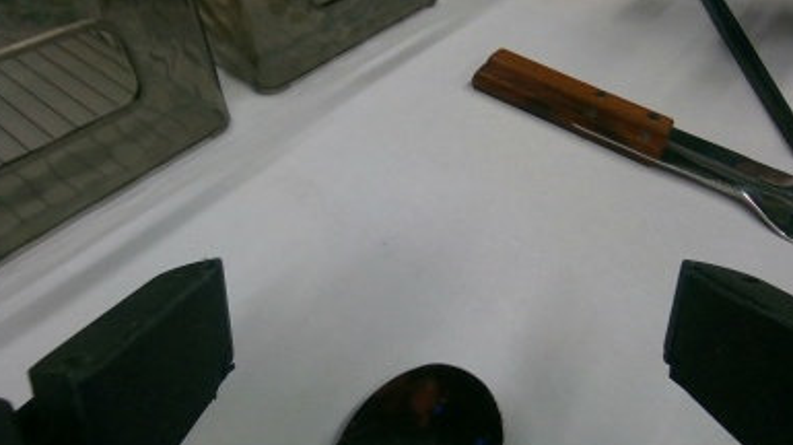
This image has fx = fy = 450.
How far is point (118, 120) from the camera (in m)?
0.162
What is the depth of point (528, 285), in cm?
16.4
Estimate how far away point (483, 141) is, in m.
0.212
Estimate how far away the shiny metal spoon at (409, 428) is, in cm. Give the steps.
Real size: about 4.2 cm
Edge pixels: (345, 428), (501, 428)
Size in the image = 501 - 345 = 156 px
Distance = focal length * real size / size in the image = 450 * 4.2 / 156 = 12.1 cm
